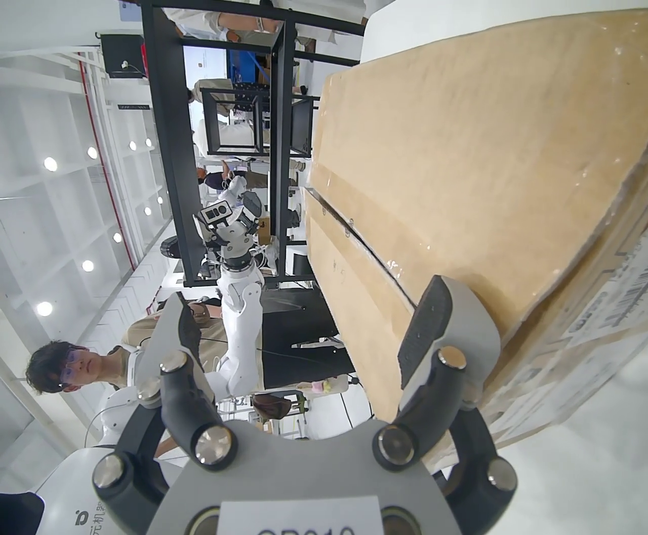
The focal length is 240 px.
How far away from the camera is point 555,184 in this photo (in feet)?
0.217

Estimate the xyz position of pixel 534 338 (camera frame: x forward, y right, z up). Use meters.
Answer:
(0.085, 0.078, -0.026)

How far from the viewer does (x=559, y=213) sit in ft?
0.215

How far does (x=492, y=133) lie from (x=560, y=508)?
1.094ft

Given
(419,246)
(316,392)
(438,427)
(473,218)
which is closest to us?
(438,427)

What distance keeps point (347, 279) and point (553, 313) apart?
6.00 inches

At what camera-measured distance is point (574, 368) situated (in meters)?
0.115

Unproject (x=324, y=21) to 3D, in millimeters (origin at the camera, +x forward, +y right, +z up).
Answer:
(579, 15, 629)

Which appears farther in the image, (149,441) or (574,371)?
(574,371)

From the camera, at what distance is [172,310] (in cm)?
10.0

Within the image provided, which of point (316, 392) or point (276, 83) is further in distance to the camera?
point (316, 392)

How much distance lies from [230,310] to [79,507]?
0.399 m

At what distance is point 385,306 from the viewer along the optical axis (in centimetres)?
16.1

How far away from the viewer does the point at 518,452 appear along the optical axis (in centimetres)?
23.8

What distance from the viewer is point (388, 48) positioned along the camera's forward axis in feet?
1.366

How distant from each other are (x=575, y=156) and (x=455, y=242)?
0.048 metres

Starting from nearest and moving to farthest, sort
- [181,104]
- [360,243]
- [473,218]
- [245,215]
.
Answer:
[473,218] < [360,243] < [245,215] < [181,104]

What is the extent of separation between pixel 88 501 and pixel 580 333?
23.86 inches

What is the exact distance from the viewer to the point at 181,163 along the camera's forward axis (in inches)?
28.52

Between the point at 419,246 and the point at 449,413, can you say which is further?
the point at 419,246

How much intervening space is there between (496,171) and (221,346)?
96.1cm

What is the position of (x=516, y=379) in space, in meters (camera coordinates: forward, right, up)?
(0.098, 0.083, -0.047)

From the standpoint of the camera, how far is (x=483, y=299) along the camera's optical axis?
91 millimetres
